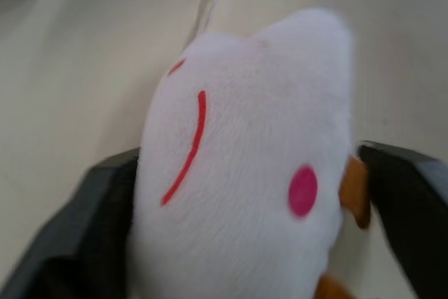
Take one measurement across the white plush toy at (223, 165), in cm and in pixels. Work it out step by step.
True span ≈ 5.4 cm
Edges: (139, 165), (347, 165)
Span in pixels = 347 - 139 = 208 px
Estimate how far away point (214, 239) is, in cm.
6.4
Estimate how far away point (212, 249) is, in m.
0.064
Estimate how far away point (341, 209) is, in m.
0.083
